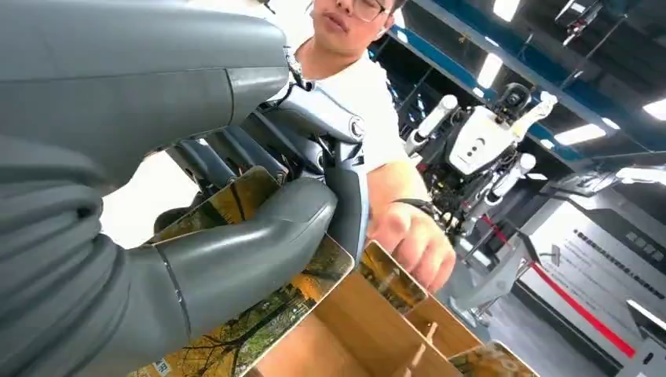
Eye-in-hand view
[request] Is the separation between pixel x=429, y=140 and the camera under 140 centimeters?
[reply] no
